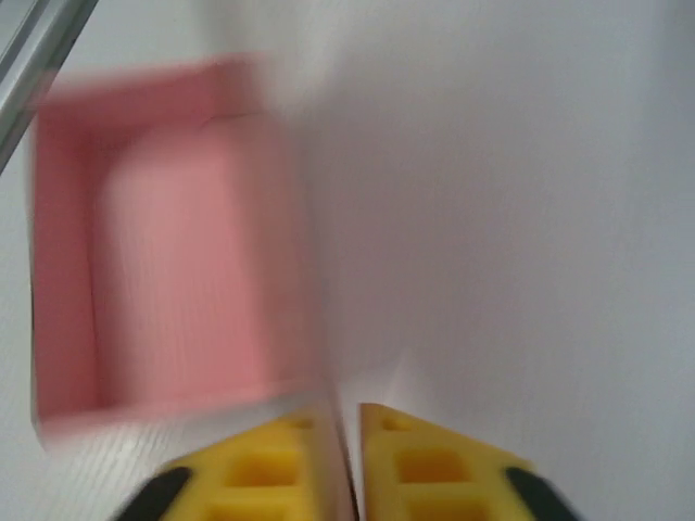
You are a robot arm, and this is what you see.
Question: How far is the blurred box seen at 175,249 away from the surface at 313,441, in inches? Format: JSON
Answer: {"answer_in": 6.8}

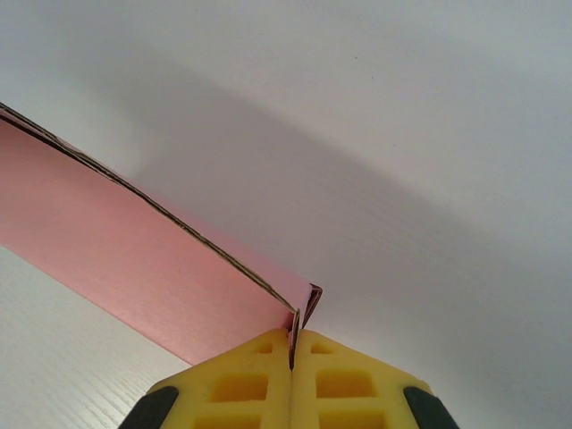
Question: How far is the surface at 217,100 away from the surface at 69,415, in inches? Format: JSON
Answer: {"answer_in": 8.7}

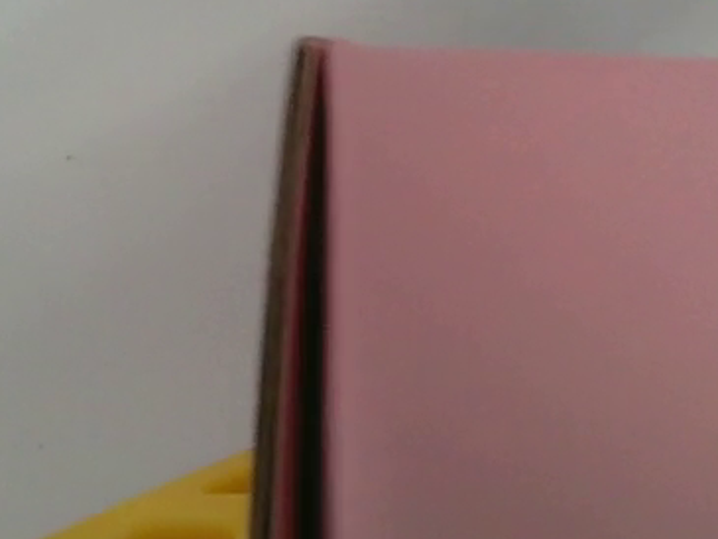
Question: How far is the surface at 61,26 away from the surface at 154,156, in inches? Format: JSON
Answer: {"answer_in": 3.9}

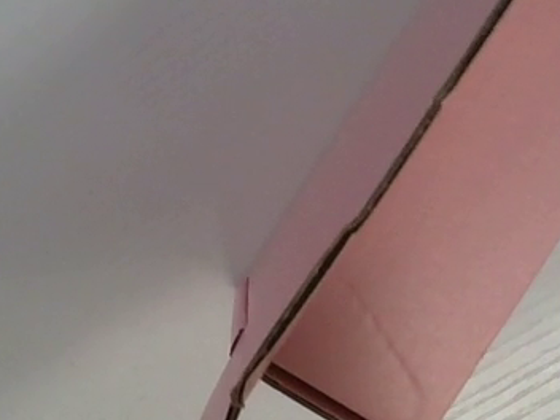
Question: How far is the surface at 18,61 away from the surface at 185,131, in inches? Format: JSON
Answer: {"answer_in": 2.4}

